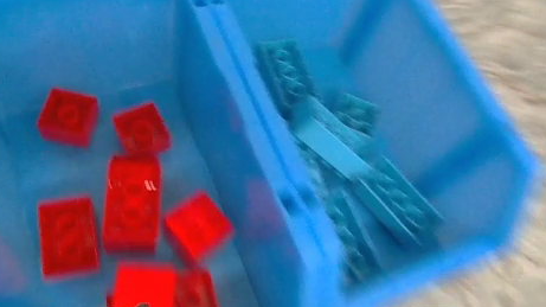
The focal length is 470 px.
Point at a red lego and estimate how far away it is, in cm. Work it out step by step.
Pixel: (132, 208)
Edge pixels: (129, 250), (136, 157)
Span in the image = sqrt((136 - 129)^2 + (250 - 157)^2) = 93 px
True span: about 5.8 cm
Depth = focal length * true span / span in the image = 470 * 5.8 / 93 = 29.3 cm
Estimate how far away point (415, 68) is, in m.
0.337
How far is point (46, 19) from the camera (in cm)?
27.0
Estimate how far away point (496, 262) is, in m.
0.371
